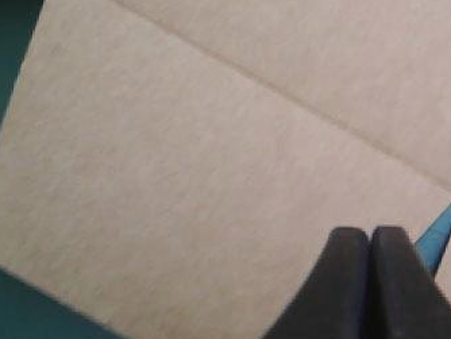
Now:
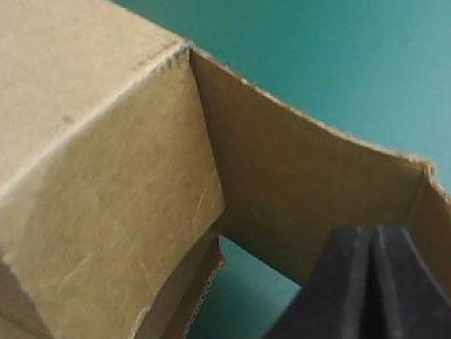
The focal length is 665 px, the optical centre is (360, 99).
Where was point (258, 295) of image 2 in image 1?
out of view
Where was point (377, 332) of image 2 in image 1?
on the gripper
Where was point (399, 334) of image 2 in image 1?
on the gripper
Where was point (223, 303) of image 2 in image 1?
out of view
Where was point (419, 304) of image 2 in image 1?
on the gripper
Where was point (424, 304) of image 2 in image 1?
on the gripper
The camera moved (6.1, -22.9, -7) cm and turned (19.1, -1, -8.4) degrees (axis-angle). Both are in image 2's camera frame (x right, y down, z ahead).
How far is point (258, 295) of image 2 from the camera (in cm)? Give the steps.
Same point in image 1: out of view, so can't triangulate
Estimated depth: about 43.7 cm
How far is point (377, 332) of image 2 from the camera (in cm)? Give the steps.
Same point in image 1: it moves with the camera, so can't triangulate
Estimated depth: about 9.7 cm
